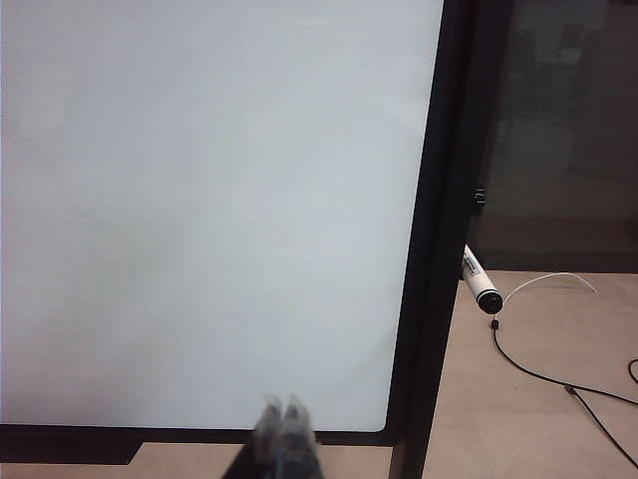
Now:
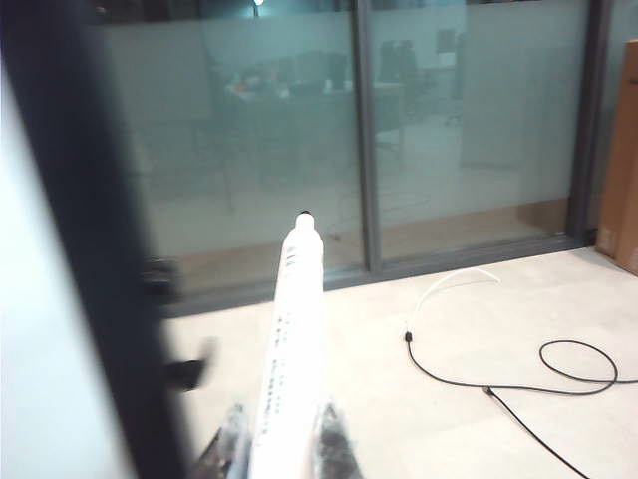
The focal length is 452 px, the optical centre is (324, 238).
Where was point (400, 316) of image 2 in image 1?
hidden
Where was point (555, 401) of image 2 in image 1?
[637, 413]
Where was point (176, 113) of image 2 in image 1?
hidden
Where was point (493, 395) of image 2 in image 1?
[575, 394]
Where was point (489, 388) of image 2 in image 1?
[572, 387]
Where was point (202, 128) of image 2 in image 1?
hidden
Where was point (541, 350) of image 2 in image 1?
[631, 365]
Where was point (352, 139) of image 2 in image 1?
hidden
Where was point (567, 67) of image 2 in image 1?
out of view
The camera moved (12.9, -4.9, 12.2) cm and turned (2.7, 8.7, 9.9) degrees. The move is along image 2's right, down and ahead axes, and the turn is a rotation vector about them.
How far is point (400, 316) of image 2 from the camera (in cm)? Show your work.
Same point in image 1: hidden, so can't triangulate
Depth ≈ 196.6 cm
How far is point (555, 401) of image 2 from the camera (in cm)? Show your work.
Same point in image 1: (637, 413)
Lens distortion: small
With the camera's turn undone = (637, 413) rotated by (-2.7, -8.7, -9.9) degrees = (573, 374)
Disparity in y = 374 - 401 = -27 px
Pixels from centre = 374 - 238 = 136 px
Depth = (focal length * move down - pixels from centre * move ahead) / disparity = (452 * (-4.9) - 136 * 12.2) / (-27) = (-2214.8 - 1659.2) / (-27) = -3874 / (-27) = 143.5 cm
